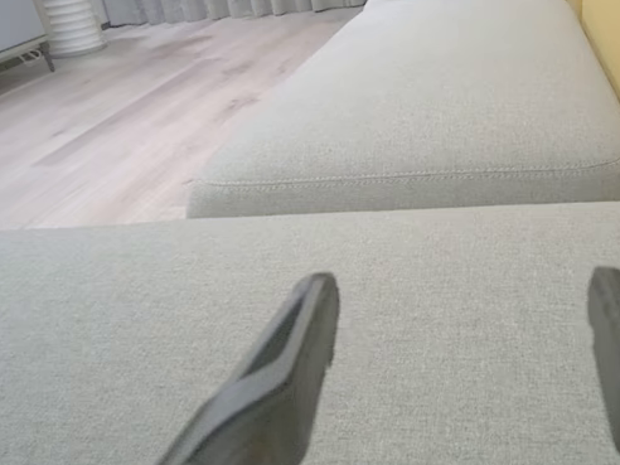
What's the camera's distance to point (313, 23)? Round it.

3.51 m

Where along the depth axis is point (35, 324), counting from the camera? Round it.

0.47 m

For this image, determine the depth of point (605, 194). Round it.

0.63 m

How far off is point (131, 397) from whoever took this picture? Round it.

0.37 m

